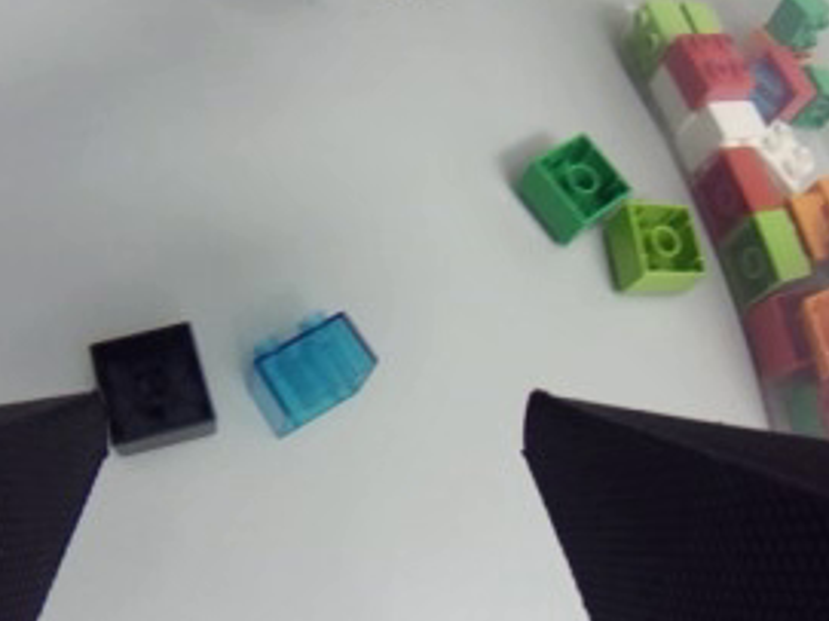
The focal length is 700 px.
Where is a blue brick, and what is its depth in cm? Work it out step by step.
Pixel: (313, 371)
Edges: (257, 402), (361, 337)
Apparent size = sqrt((361 - 257)^2 + (402 - 337)^2) = 123 px
Real size: about 3.6 cm
Distance = focal length * real size / apparent size = 700 * 3.6 / 123 = 20.5 cm
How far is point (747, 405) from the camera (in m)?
0.241
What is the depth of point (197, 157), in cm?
26.0
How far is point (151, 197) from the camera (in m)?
0.249
